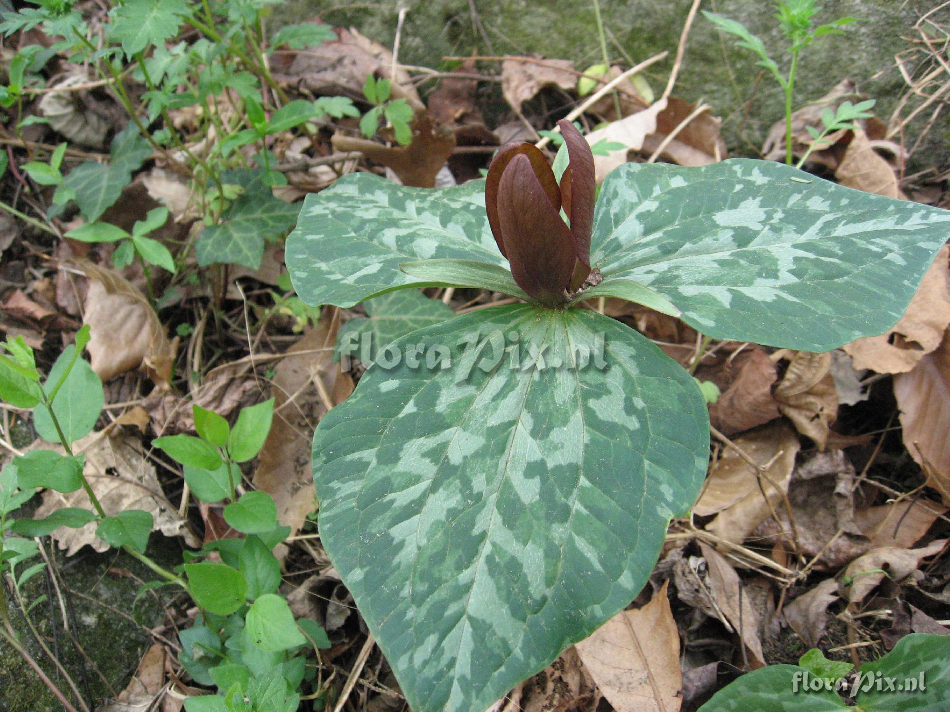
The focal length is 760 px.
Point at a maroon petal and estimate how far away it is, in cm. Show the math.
Position in the image: (534, 233)
Edges: (511, 157), (555, 302)
Size in the image = √((555 - 511)² + (302 - 157)²) = 152 px
True size ≈ 3.9 cm
Distance = focal length · true size / size in the image = 760 · 3.9 / 152 = 19.5 cm
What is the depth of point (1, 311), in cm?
33.0
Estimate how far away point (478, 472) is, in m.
0.19
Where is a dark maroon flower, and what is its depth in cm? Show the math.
Position in the image: (539, 215)
Edges: (549, 303), (558, 122)
Size in the image = √((558 - 549)² + (303 - 122)²) = 181 px
True size ≈ 4.8 cm
Distance = focal length · true size / size in the image = 760 · 4.8 / 181 = 20.2 cm
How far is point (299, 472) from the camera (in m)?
0.28
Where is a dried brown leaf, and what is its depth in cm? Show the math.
Position in the image: (114, 490)
Edges: (43, 491), (175, 507)
Size in the image = √((175 - 43)² + (507 - 491)²) = 133 px
True size ≈ 4.9 cm
Distance = focal length · true size / size in the image = 760 · 4.9 / 133 = 28.0 cm
